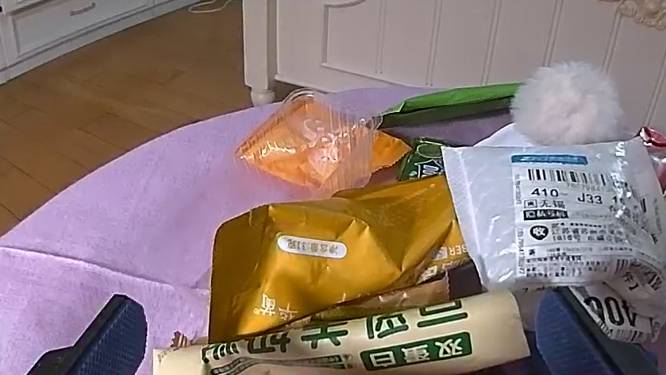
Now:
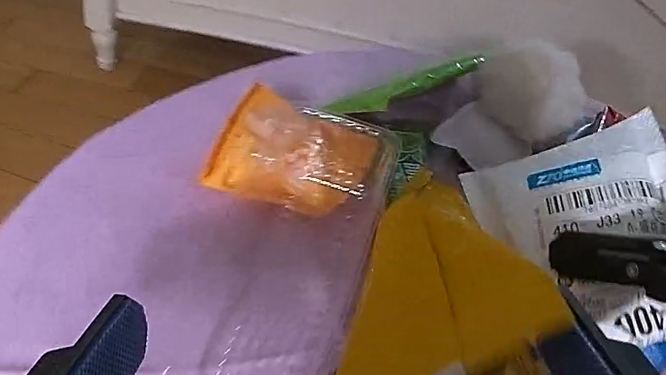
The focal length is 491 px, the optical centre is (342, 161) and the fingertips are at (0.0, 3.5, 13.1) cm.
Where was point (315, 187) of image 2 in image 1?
[329, 170]
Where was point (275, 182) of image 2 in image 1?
[297, 163]
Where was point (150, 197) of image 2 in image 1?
[204, 171]
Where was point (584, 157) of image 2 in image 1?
[574, 152]
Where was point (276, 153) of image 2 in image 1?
[302, 141]
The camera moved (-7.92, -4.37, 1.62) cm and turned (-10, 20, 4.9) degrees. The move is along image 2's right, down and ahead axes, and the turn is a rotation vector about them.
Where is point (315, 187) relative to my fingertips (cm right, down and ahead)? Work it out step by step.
Match in image 1: (329, 170)
Lens distortion: small
Without the rotation = (329, 170) rotated by (10, -20, -4.9) degrees = (144, 89)
Parallax in x = 144 - 315 = -171 px
Pixels from centre = 144 - 342 = -198 px
Depth = (focal length * move right - pixels from centre * move ahead) / parallax = (491 * (-7.92) - (-198) * 1.62) / (-171) = (-3888.72 - (-320.76)) / (-171) = -3567.96 / (-171) = 20.9 cm
Right of the camera = (x - centre x) * depth / focal length = (315 - 342) * 20.9 / 491 = -1.1 cm
Down from the camera = (y - centre y) * depth / focal length = (187 - 161) * 20.9 / 491 = 1.1 cm
From the fingertips = (right, down, depth) - fingertips = (-1.1, 1.1, 20.9) - (0.0, 3.5, 13.1) = (-1.1, -2.4, 7.8) cm
Between the fingers? no
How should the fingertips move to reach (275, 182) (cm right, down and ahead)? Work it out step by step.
Match in image 1: (297, 163)
Lens distortion: small
Without the rotation = (297, 163) rotated by (10, -20, -4.9) degrees = (105, 84)
Parallax in x = 105 - 275 = -170 px
Pixels from centre = 105 - 342 = -237 px
Depth = (focal length * move right - pixels from centre * move ahead) / parallax = (491 * (-7.92) - (-237) * 1.62) / (-170) = (-3888.72 - (-383.94)) / (-170) = -3504.78 / (-170) = 20.6 cm
Right of the camera = (x - centre x) * depth / focal length = (275 - 342) * 20.6 / 491 = -2.8 cm
Down from the camera = (y - centre y) * depth / focal length = (182 - 161) * 20.6 / 491 = 0.9 cm
From the fingertips = (right, down, depth) - fingertips = (-2.8, 0.9, 20.6) - (0.0, 3.5, 13.1) = (-2.8, -2.6, 7.5) cm
Between the fingers? no
